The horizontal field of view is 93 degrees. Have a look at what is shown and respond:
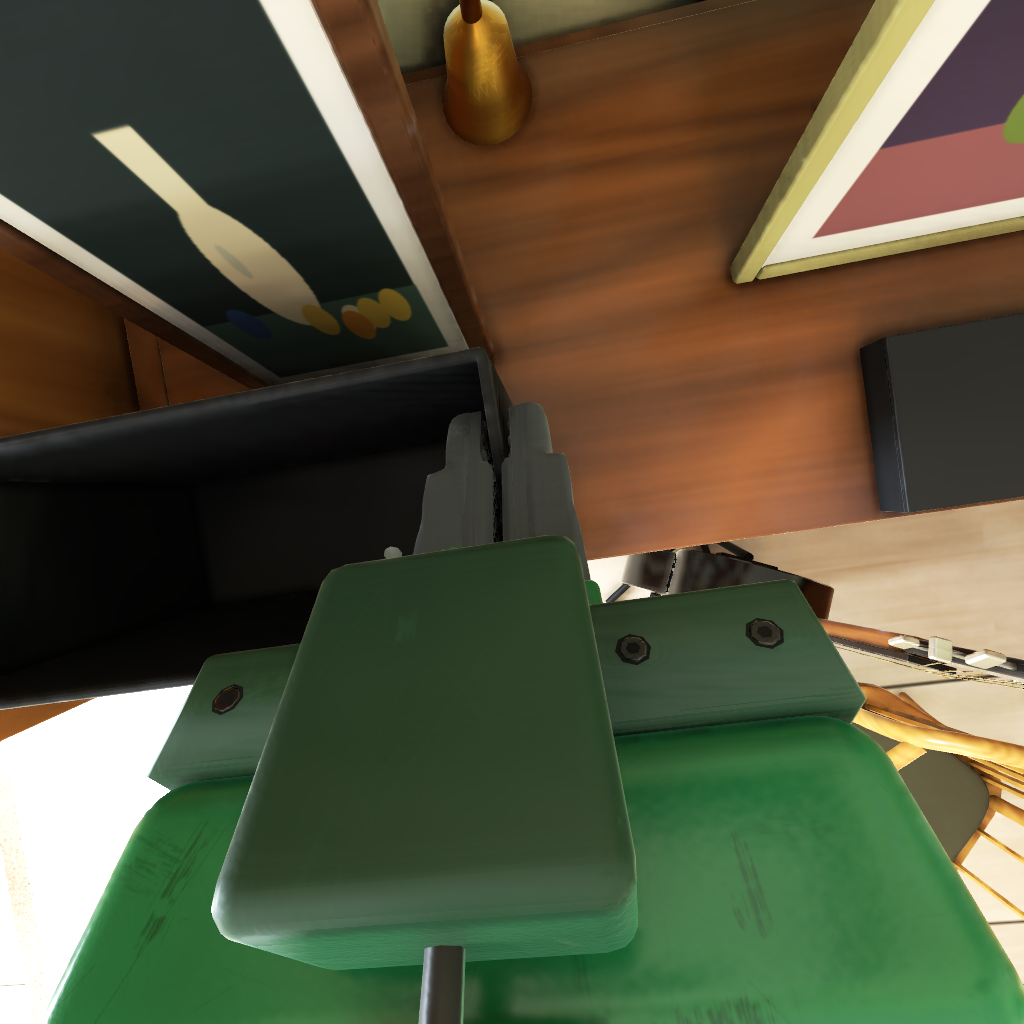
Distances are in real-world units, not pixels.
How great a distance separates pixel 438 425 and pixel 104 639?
18.9cm

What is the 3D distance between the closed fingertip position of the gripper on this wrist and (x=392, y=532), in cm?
15.4

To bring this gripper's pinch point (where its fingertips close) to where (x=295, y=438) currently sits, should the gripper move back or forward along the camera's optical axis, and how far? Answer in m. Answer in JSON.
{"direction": "forward", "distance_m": 0.050}

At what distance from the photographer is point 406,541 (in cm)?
29.0

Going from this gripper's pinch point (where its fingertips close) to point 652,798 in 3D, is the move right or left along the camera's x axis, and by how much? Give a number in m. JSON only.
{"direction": "right", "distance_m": 0.018}

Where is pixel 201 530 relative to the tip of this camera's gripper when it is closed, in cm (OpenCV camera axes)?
(-19.0, 3.3, 14.4)

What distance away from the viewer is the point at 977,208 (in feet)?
0.760

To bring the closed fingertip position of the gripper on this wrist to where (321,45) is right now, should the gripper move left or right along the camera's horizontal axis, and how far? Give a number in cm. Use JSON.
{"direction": "left", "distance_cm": 4.0}

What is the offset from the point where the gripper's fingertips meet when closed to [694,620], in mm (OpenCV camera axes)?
(29, 37, -87)

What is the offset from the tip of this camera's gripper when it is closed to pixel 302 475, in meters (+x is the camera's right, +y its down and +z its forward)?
(-0.124, -0.001, 0.137)

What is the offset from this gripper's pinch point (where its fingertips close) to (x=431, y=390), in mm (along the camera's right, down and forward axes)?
(-24, -19, 4)

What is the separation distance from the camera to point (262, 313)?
203 mm

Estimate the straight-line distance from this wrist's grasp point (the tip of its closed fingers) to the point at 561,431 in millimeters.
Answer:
131

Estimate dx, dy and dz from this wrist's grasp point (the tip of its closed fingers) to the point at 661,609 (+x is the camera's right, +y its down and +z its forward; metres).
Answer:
(0.025, 0.036, -0.085)

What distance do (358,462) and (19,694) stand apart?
174mm

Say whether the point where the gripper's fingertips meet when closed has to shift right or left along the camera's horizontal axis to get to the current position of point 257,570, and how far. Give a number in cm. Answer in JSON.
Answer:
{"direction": "left", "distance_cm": 15.4}

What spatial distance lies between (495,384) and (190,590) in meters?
0.250

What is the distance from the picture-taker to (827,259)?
0.833 ft

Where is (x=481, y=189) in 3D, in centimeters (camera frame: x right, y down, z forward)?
(-1.8, -18.6, 27.9)

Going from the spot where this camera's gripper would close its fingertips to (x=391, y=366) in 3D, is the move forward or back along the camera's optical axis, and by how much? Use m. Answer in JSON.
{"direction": "back", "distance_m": 0.022}
